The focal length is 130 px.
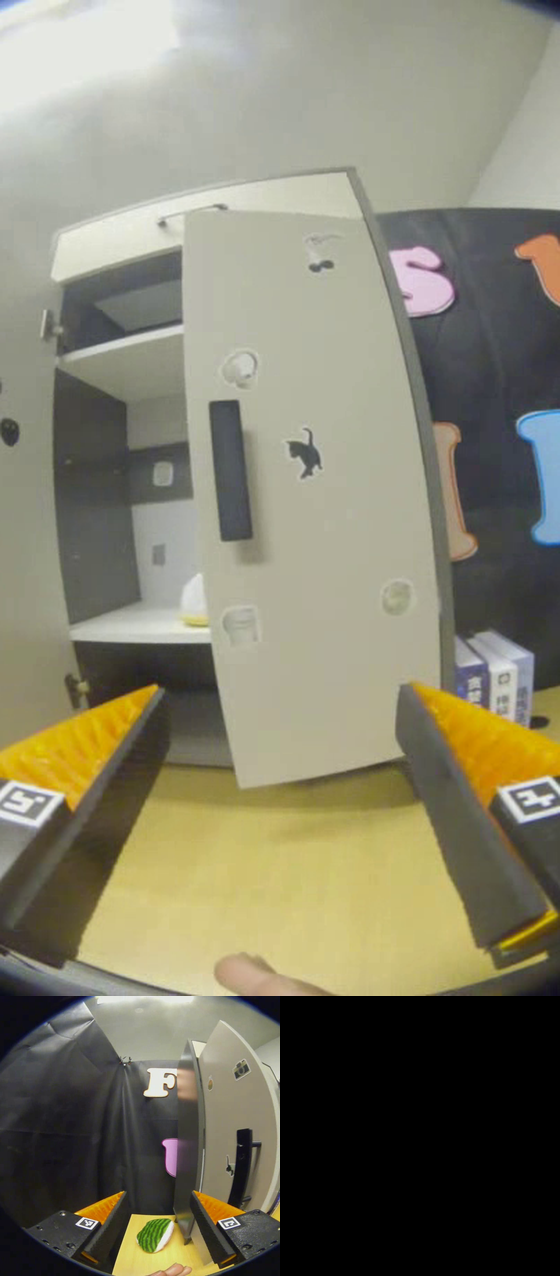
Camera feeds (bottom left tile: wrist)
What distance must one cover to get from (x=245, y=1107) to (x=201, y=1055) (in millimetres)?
311

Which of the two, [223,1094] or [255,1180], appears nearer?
[255,1180]

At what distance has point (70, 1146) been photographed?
392mm

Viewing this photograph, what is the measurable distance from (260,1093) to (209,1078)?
212 millimetres

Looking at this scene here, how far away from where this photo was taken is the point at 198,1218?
0.286 feet

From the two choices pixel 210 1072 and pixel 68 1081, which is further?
pixel 68 1081

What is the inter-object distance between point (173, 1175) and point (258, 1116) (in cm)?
72.2

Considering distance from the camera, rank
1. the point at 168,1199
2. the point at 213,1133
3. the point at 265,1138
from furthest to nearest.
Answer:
the point at 168,1199, the point at 213,1133, the point at 265,1138

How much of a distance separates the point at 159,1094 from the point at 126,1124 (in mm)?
323

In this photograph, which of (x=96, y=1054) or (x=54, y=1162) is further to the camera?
(x=96, y=1054)

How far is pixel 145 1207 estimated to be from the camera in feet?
2.612

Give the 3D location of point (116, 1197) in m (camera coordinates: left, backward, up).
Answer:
(0.031, -0.131, -0.083)

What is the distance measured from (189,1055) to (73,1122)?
1.740ft

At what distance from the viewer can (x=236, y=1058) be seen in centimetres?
13.9

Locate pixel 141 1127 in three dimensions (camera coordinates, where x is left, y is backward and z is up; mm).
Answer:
(-8, -845, 62)

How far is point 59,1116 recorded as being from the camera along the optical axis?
33.4 cm

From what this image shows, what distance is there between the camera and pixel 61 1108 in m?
0.335

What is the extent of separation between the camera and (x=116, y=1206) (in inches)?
4.29

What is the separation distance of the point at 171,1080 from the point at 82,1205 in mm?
1003

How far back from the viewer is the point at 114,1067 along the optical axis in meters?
0.731

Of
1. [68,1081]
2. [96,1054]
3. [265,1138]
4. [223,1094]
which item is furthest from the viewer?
[96,1054]

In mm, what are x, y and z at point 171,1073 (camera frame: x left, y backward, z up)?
(-225, -824, 549)

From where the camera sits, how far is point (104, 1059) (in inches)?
22.44
